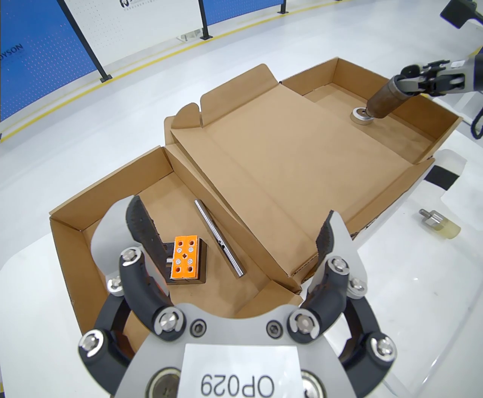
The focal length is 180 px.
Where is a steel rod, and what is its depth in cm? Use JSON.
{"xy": [220, 238], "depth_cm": 28.6}
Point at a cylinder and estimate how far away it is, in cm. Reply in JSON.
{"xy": [384, 98], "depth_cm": 33.3}
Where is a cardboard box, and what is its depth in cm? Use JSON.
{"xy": [286, 150], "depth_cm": 30.6}
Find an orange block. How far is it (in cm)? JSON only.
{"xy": [184, 257], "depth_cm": 23.7}
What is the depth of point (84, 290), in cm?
23.5
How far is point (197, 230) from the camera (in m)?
0.308
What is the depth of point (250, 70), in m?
0.355
